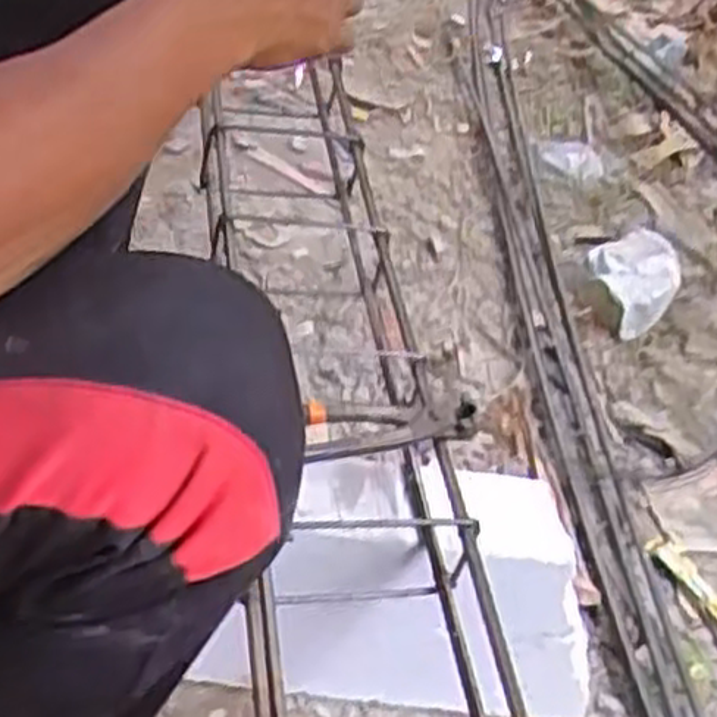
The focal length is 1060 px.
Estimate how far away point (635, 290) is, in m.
1.191
